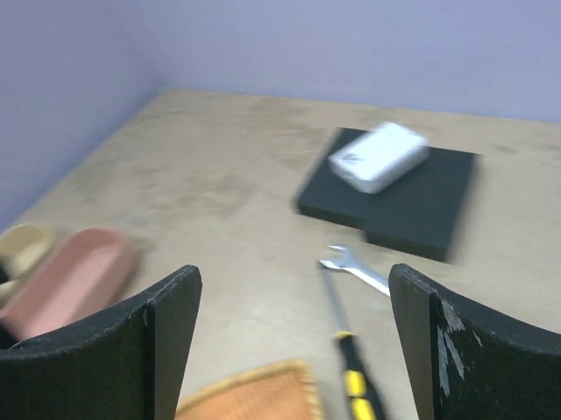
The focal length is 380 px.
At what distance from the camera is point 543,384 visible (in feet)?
0.176

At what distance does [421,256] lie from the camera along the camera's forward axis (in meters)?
0.418

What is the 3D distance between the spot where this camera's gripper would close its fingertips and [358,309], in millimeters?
272

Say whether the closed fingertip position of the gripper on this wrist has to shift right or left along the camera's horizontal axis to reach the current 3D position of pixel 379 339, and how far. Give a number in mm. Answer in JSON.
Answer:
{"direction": "right", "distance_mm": 93}

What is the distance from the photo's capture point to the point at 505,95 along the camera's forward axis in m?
0.516

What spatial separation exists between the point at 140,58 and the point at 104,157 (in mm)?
249

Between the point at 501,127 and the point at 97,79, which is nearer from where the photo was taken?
the point at 501,127

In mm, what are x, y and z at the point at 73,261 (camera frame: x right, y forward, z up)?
(-285, 536, -71)

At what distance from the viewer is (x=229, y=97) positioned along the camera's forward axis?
0.768 meters

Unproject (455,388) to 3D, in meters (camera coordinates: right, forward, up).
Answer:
(0.041, 0.085, -0.042)

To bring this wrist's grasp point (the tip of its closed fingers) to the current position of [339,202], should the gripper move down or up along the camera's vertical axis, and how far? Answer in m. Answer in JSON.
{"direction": "up", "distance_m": 0.037}

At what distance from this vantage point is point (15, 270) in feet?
1.880

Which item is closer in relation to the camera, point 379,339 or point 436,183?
point 379,339

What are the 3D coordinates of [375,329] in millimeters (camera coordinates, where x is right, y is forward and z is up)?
(96, 377, -121)

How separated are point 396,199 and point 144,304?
39.4 centimetres

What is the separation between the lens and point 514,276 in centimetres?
37.5

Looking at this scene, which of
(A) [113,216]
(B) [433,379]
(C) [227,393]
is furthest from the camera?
(A) [113,216]

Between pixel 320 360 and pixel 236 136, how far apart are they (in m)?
0.422

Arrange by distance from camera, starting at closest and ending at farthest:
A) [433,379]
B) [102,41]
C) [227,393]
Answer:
1. [433,379]
2. [227,393]
3. [102,41]

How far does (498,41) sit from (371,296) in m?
0.366

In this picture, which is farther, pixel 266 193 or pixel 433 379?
pixel 266 193

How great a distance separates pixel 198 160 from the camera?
65.0 centimetres

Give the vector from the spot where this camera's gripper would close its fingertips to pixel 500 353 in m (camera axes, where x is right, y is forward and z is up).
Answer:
(0.034, -0.082, 0.002)

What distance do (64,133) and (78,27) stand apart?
194mm

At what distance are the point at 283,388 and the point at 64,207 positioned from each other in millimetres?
511

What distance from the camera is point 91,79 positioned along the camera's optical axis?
2.460 feet

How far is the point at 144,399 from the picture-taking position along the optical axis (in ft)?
0.312
